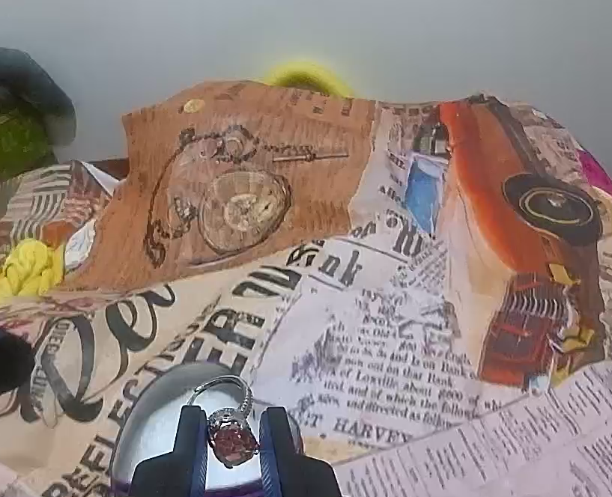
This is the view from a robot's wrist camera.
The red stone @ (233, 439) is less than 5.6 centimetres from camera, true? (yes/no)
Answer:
No.
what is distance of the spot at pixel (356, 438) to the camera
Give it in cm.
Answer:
About 25.1 centimetres.
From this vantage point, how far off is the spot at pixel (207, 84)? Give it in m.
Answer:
About 0.796 metres.
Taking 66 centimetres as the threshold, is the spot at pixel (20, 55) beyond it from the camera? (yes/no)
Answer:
Yes.
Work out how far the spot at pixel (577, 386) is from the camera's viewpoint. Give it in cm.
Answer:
About 26.6 centimetres.
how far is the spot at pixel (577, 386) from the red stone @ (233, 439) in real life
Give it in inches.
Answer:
About 10.4 inches.
